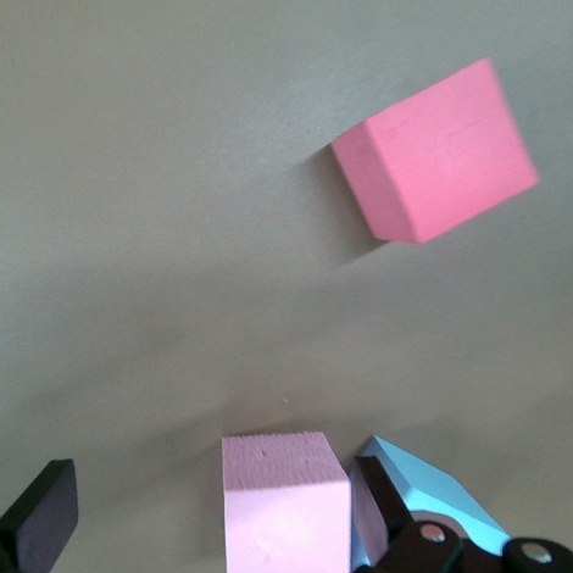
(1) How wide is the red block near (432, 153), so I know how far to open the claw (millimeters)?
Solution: 81
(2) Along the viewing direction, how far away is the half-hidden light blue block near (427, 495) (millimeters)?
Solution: 232
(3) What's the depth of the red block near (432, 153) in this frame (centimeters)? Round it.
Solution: 20
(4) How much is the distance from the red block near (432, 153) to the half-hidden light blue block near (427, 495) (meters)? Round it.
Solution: 0.16
